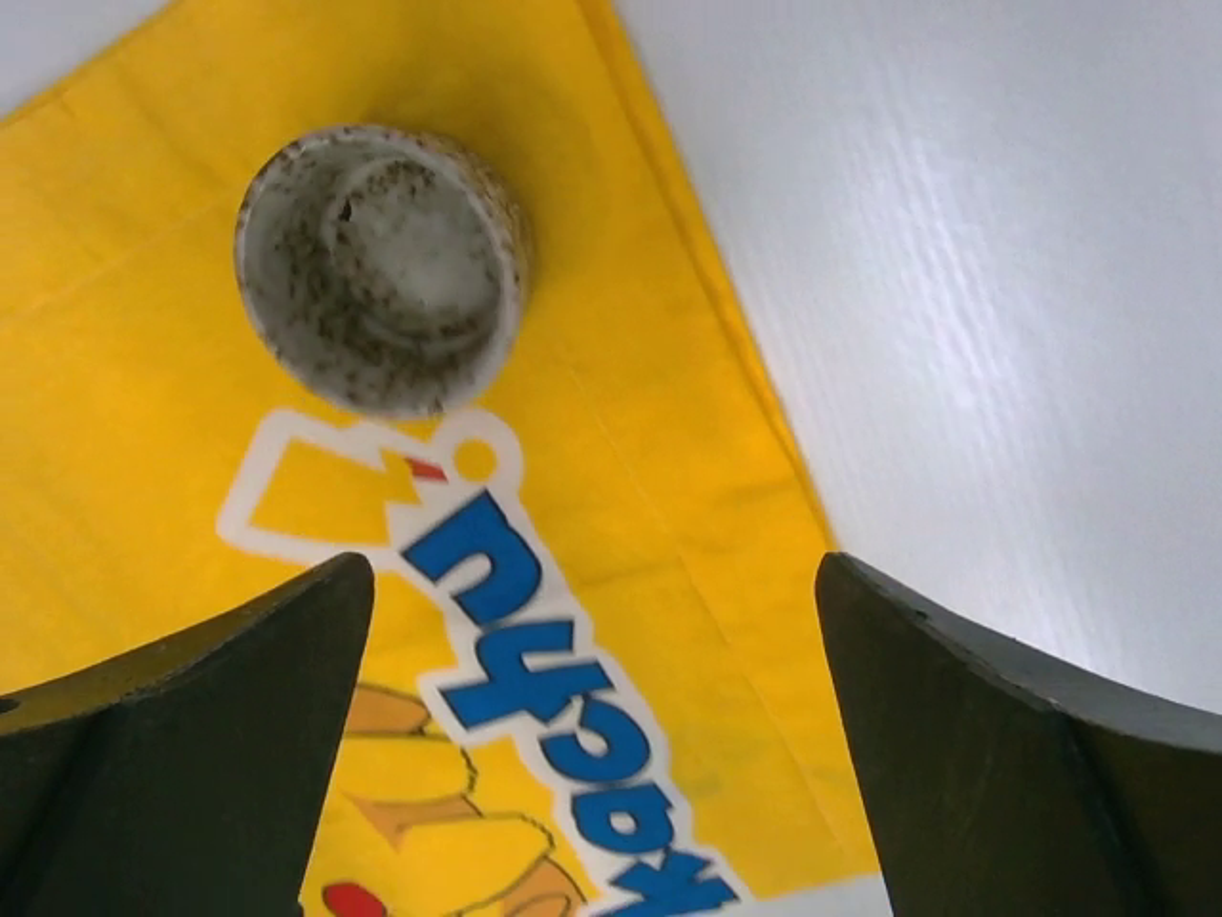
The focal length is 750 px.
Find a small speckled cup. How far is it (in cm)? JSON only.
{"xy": [384, 247], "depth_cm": 20.8}
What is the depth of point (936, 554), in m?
0.24
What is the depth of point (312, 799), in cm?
11.9
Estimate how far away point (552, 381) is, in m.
0.23
